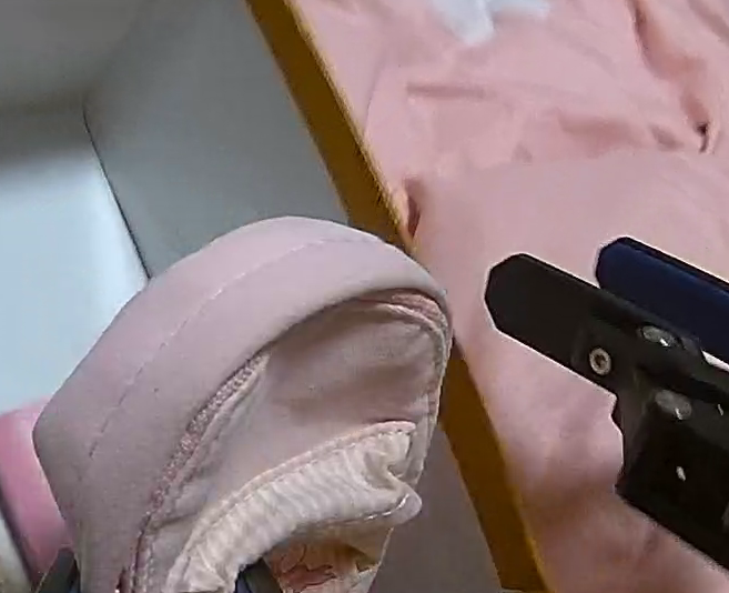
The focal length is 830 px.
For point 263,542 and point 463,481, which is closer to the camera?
point 263,542

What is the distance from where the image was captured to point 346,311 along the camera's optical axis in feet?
0.404

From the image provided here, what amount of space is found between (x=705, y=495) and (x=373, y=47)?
1.085ft

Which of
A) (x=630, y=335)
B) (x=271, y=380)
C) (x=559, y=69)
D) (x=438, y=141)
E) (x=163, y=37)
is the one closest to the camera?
(x=271, y=380)

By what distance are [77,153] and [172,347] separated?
19.9cm

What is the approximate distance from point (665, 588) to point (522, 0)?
380 mm

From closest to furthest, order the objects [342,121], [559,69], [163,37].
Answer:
[342,121] → [163,37] → [559,69]

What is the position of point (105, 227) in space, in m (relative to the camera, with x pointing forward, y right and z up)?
(0.283, -0.091, 0.026)

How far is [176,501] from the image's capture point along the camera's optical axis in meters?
0.113

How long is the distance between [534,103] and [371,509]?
1.148 ft

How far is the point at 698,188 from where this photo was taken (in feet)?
1.269

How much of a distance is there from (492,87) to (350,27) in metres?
0.091

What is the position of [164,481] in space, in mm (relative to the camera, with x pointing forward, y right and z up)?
(110, -27, -25)

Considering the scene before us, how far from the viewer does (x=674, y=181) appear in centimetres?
37.6

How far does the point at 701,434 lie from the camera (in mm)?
118

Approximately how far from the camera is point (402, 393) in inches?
5.51

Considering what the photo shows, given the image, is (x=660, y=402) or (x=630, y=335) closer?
(x=660, y=402)

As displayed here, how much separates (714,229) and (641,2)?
0.315 m

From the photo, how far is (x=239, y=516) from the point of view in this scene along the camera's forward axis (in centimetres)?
12.3

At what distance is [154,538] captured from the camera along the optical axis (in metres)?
0.112

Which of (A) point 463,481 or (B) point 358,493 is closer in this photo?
(B) point 358,493

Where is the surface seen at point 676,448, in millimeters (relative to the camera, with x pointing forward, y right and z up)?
(121, 49, -22)

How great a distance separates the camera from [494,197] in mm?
340
